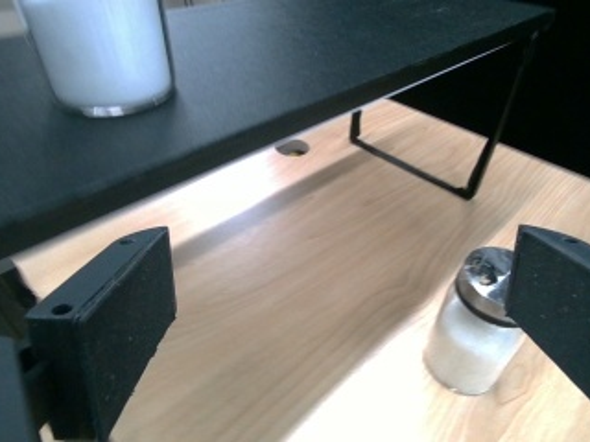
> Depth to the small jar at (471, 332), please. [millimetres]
The small jar at (471, 332) sits about 300 mm away.
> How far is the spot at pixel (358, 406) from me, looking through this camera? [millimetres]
Approximately 330 mm.
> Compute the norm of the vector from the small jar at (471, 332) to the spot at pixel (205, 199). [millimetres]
Looks like 372 mm.
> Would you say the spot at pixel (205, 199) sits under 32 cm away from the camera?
No.
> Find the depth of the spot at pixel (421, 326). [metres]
Somewhere near 0.391 m.
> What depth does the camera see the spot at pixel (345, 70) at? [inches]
Maybe 9.9 in.
